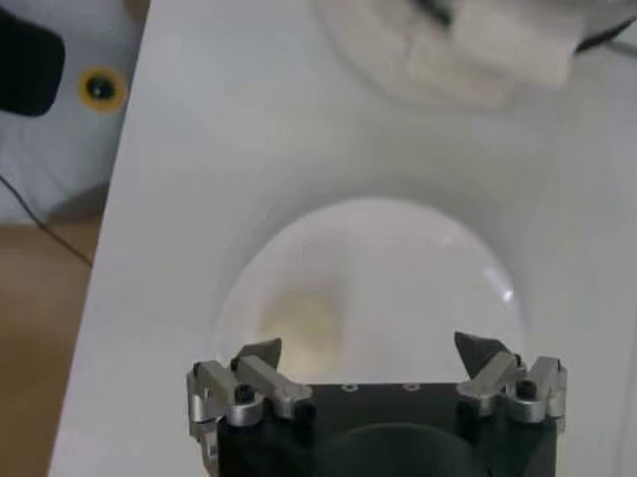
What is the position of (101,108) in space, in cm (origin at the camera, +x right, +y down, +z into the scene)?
(-42.8, -25.8, 88.2)

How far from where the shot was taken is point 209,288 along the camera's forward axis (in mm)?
402

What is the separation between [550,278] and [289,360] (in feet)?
0.98

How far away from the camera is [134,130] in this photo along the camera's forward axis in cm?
39.6

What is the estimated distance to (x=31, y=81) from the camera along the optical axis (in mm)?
844

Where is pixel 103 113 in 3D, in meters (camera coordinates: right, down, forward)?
(-0.427, -0.249, 0.884)

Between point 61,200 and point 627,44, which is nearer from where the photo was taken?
point 627,44

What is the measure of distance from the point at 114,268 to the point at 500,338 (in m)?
0.38

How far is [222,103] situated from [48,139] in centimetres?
63.5

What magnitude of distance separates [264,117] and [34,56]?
0.68 metres

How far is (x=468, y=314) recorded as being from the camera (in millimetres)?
430

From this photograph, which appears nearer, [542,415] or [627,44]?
[542,415]

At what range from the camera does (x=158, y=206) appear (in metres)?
0.40

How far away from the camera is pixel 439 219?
1.354 ft

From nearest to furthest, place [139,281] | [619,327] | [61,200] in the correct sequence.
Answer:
[139,281], [619,327], [61,200]

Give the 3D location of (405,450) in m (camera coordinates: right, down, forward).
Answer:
(0.027, 0.065, 0.128)

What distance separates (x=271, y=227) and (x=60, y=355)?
3.065ft

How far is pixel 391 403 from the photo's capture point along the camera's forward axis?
0.504 feet

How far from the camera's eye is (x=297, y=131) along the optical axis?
1.373 ft

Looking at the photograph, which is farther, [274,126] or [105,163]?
[105,163]

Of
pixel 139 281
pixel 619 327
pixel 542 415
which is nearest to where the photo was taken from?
pixel 542 415

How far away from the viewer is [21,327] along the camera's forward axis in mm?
1063

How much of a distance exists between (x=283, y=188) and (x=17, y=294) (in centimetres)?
95.6
